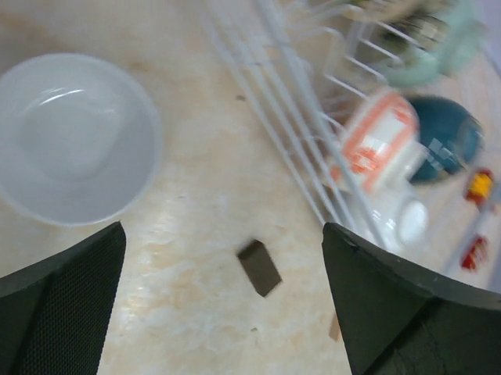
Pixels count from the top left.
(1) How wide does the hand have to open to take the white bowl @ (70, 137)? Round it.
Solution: 11 cm.
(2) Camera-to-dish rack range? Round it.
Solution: 36 cm.
